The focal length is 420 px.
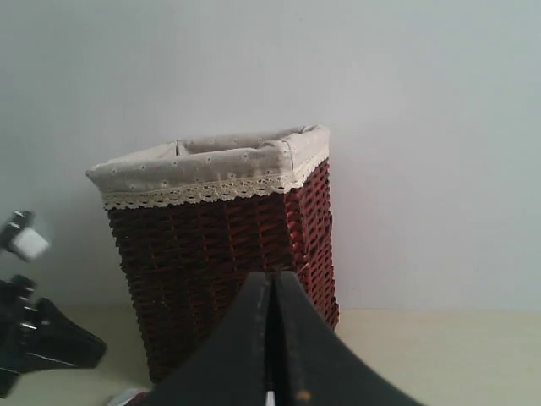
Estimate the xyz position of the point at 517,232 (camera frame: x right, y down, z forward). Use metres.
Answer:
(0.390, 0.074, 0.660)

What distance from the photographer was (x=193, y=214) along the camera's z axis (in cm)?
54.0

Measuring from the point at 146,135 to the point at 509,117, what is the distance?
59.9 centimetres

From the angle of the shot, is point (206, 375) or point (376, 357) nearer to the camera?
point (206, 375)

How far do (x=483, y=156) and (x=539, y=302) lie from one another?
0.867ft

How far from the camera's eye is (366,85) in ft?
2.13

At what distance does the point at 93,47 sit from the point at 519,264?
0.81 metres

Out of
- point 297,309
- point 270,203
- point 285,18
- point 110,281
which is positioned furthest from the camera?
point 110,281

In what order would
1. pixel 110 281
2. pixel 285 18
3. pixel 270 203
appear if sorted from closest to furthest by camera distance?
pixel 270 203 < pixel 285 18 < pixel 110 281

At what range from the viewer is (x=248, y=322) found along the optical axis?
8.7 centimetres

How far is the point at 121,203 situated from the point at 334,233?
365mm

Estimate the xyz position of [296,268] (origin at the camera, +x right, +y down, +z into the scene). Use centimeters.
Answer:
(3.4, 10.6, 52.7)

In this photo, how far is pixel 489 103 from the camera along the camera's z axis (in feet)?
2.02

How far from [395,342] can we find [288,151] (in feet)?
1.22

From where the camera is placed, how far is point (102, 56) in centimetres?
74.7

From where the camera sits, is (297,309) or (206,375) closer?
(206,375)

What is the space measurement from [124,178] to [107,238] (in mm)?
367

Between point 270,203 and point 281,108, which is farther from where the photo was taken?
point 281,108

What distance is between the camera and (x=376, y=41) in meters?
0.63

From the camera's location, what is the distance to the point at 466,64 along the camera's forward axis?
1.995ft

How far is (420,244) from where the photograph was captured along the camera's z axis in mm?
705

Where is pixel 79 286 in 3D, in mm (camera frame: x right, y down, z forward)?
(-410, 219, 910)

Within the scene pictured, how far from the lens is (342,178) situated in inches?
27.69
